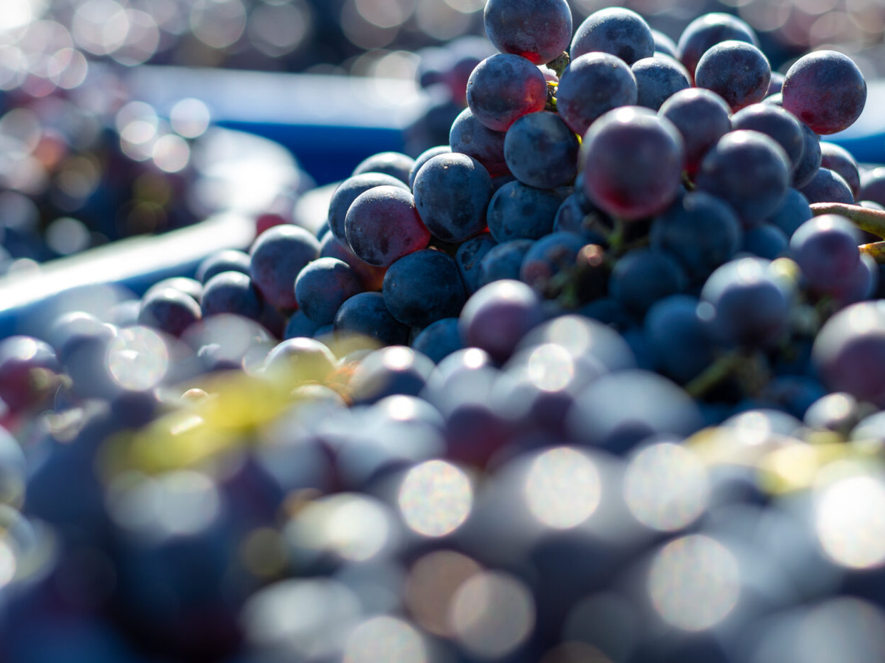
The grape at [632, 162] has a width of 16 mm.
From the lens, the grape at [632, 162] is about 211 mm away.
